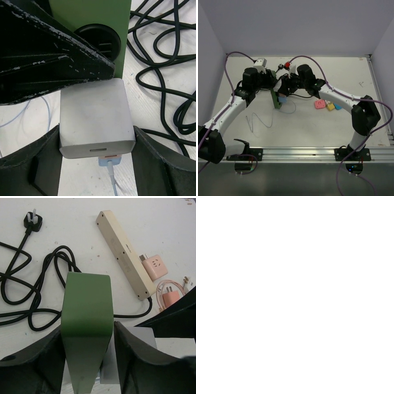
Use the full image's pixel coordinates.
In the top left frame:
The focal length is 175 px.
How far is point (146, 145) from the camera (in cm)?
9.8
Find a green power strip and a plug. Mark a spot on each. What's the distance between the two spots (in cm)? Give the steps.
Green power strip: pixel (87, 18), depth ≈ 10.0 cm
Plug: pixel (96, 110), depth ≈ 12.9 cm
Offset across the image ≈ 5.4 cm
Depth offset = 12.9 − 10.0 = 2.9 cm
Distance = √(offset across the image² + depth offset²) = √(5.4² + 2.9²) = 6.1 cm
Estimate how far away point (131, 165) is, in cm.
30.3
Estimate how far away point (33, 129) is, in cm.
39.4
